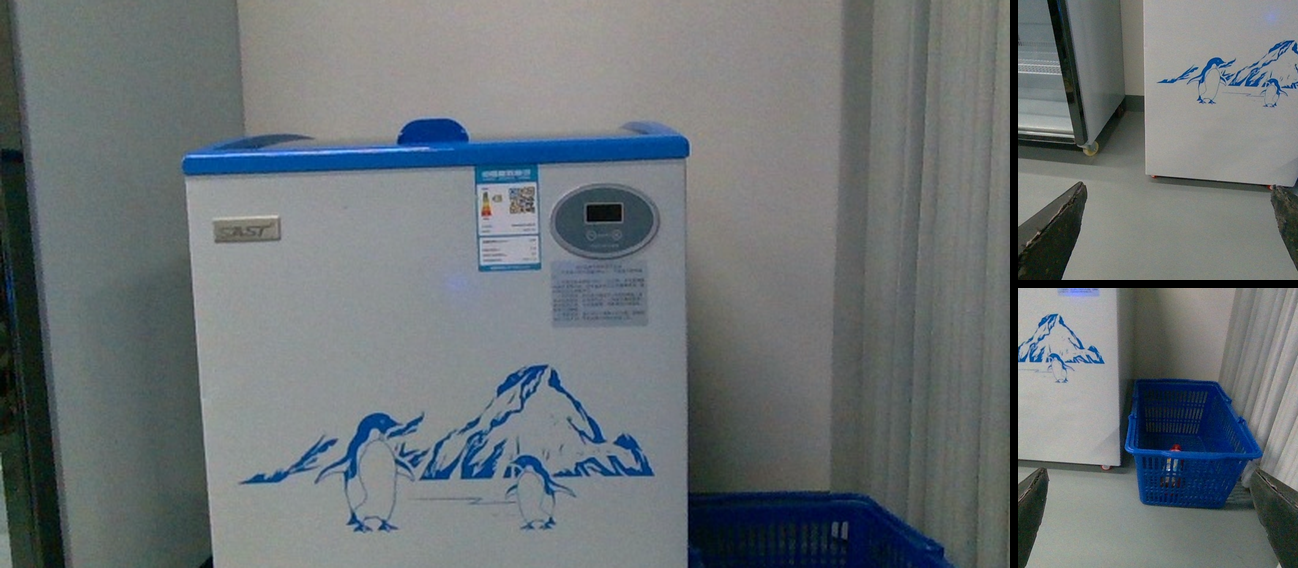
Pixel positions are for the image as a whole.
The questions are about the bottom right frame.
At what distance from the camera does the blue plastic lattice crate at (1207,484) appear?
702 mm

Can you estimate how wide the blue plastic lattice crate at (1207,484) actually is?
329 mm

